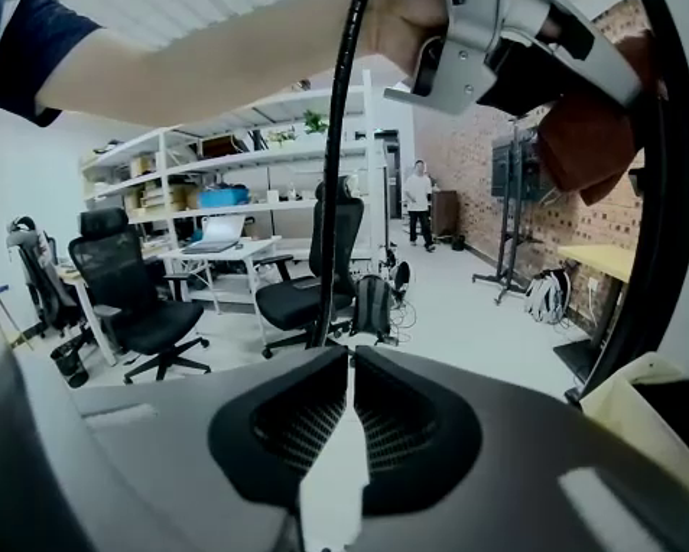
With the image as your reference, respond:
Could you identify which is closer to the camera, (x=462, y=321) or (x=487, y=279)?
(x=462, y=321)

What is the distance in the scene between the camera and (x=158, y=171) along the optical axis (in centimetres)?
151.9

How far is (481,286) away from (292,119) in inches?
100.70

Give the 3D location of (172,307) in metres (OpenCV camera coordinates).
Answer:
(-1.076, 0.224, 1.188)

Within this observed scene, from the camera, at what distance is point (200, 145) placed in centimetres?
187.9

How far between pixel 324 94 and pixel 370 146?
19.66 inches

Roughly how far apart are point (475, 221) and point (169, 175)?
12.700 ft

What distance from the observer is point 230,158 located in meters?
1.418

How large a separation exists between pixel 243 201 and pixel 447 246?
325.9 cm

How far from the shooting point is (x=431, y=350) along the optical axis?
1.384 m

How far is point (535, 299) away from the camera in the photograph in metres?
1.440

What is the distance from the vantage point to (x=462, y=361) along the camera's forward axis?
124.0 centimetres

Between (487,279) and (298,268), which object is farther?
(298,268)

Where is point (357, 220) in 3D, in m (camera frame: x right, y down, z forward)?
(0.070, -0.302, 1.156)

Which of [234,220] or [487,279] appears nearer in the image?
[234,220]

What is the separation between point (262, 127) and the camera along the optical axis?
71.25 inches

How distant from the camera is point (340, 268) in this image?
121.7 centimetres
